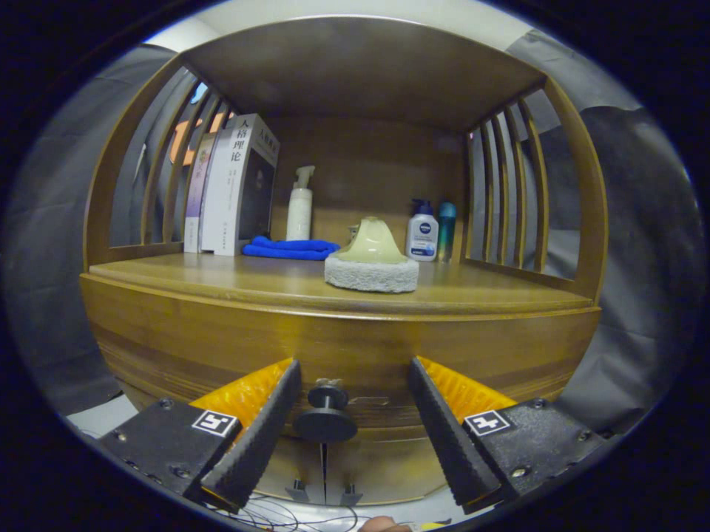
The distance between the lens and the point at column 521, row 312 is 14.4 centimetres.
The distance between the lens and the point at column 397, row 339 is 13.5 centimetres.
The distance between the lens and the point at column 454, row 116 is 38.0 centimetres.
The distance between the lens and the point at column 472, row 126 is 39.9 centimetres.
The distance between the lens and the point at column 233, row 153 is 29.4 centimetres.
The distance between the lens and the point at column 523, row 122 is 24.7 centimetres.
